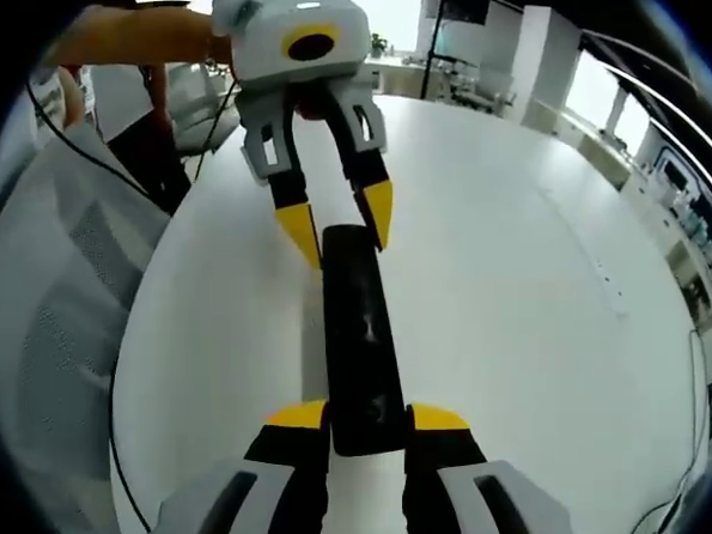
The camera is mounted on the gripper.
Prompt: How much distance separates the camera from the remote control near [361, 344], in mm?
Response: 116 mm

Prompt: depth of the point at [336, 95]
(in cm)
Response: 13.8 cm

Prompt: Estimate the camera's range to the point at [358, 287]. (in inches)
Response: 5.3 in

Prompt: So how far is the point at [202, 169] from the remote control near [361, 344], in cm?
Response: 39.6 cm

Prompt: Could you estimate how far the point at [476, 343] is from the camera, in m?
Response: 0.179 m

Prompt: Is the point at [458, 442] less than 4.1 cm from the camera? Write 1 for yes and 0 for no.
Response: 0

